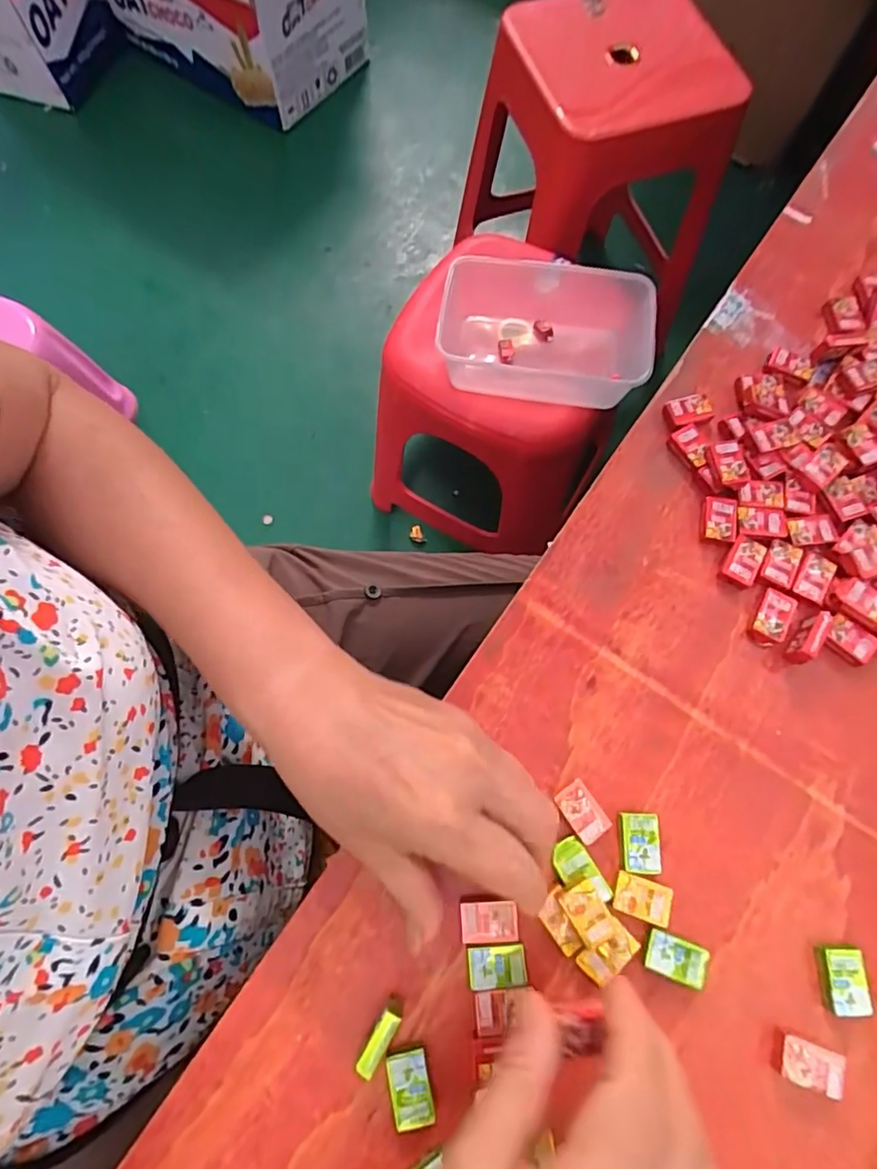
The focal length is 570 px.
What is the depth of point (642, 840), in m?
0.26
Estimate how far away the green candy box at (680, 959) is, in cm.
25.1
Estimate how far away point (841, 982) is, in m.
0.24
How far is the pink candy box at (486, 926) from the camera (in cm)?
25.5
